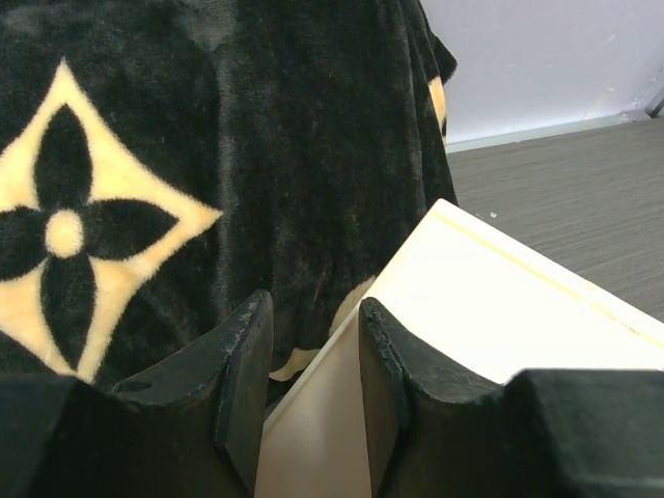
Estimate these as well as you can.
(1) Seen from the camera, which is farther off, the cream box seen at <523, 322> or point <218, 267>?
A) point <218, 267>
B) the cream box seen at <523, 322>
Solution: A) point <218, 267>
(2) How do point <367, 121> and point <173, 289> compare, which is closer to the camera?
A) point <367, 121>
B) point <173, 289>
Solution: B) point <173, 289>
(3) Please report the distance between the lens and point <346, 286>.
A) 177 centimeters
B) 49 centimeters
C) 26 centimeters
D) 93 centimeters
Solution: C) 26 centimeters
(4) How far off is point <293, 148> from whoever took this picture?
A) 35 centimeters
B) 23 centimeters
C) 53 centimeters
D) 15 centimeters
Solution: B) 23 centimeters
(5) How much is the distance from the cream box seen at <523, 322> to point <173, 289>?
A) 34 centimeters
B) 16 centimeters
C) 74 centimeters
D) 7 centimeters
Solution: B) 16 centimeters
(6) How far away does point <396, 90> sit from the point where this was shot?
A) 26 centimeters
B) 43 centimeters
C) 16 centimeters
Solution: A) 26 centimeters
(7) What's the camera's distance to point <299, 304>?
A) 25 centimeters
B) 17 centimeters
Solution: A) 25 centimeters
